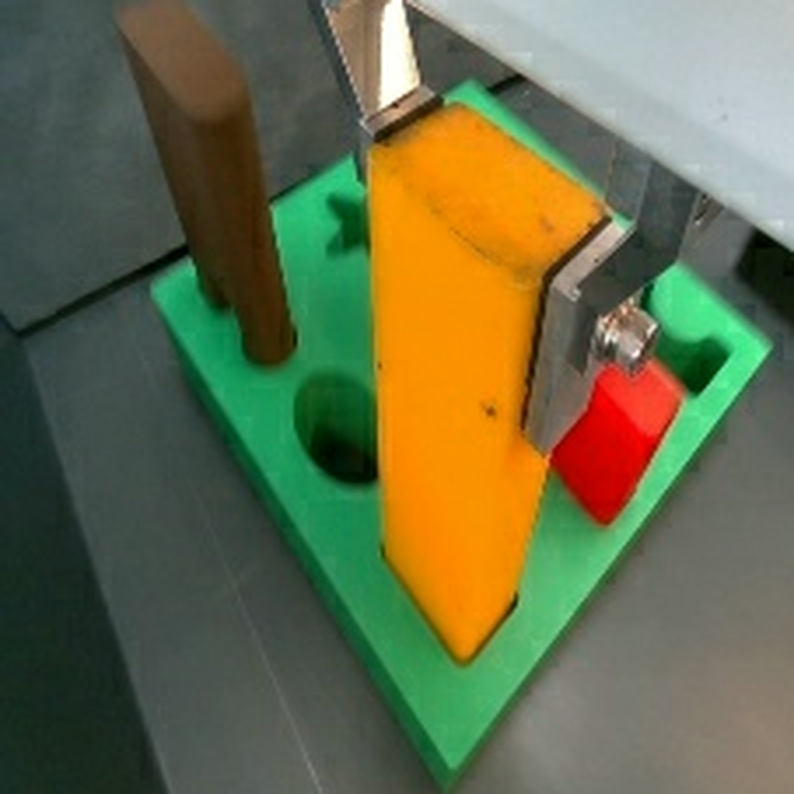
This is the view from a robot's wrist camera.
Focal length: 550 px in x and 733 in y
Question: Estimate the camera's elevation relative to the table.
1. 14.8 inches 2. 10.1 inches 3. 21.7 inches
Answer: 2.

